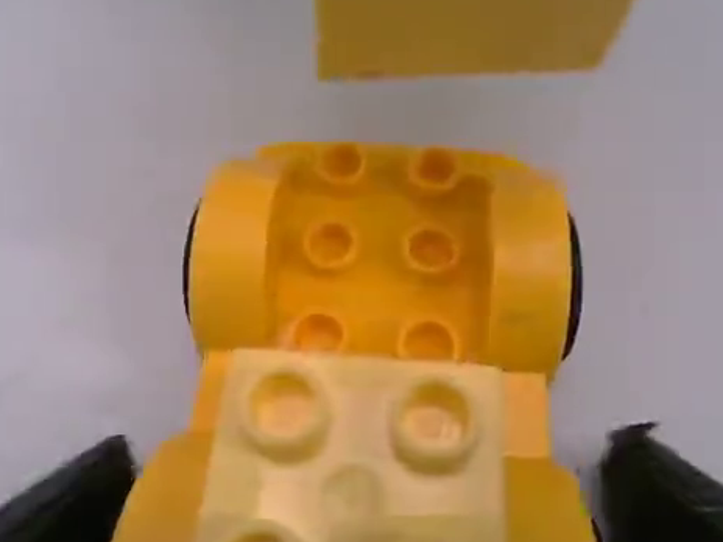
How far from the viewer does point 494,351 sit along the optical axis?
8.8 cm

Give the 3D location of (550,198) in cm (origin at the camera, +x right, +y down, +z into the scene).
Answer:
(2.9, -1.1, 9.1)

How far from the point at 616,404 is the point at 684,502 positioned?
0.121 feet

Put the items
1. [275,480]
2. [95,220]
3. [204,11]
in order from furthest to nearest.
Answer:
[204,11], [95,220], [275,480]

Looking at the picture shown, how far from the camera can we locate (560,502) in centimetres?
7.0

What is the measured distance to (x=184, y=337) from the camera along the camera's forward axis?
116 millimetres

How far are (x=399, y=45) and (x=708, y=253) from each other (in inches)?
3.65

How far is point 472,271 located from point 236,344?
37 millimetres

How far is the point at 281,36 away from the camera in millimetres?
155

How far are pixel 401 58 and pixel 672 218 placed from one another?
0.089 meters

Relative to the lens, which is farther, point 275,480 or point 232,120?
point 232,120

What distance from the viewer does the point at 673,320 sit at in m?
0.115

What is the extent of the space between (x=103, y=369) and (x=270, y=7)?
0.104 meters

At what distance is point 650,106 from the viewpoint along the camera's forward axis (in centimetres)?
14.1

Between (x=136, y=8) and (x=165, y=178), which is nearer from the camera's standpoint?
(x=165, y=178)

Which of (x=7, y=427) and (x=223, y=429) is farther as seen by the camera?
(x=7, y=427)

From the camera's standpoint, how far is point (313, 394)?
0.229 ft

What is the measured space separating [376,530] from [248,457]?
16mm

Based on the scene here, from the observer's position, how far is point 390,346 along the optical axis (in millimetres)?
90

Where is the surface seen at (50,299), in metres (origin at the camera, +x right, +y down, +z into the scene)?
(-0.061, 0.006, 0.120)

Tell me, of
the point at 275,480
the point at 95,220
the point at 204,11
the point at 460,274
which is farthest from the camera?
the point at 204,11

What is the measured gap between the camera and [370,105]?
143 mm

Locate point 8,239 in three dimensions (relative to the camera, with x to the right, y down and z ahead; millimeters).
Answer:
(-74, -7, 127)
